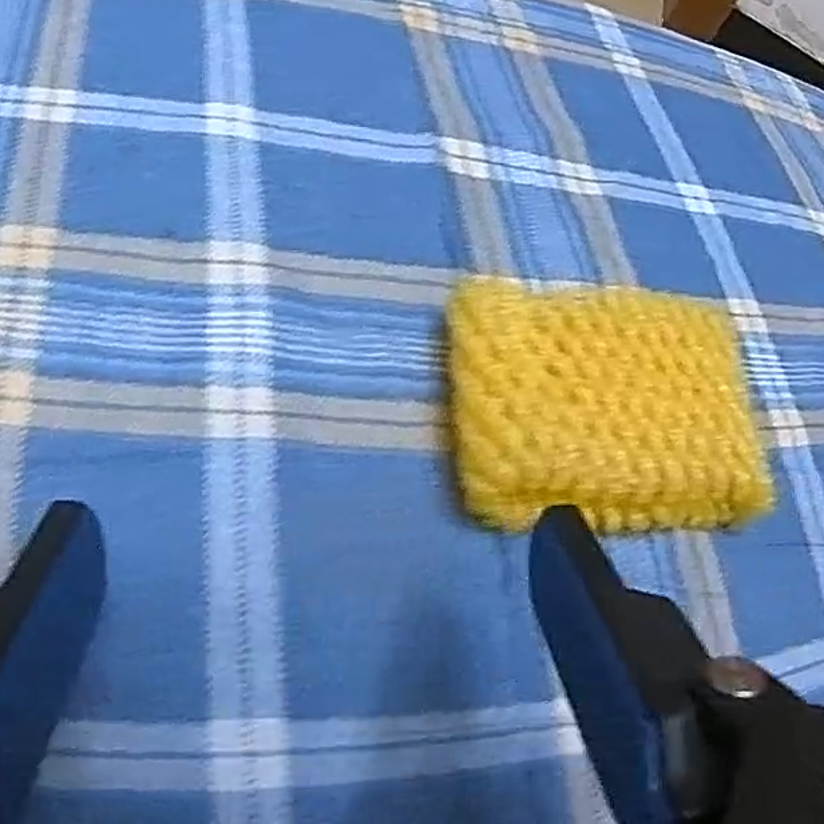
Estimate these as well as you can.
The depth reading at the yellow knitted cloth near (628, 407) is 16.6 cm.
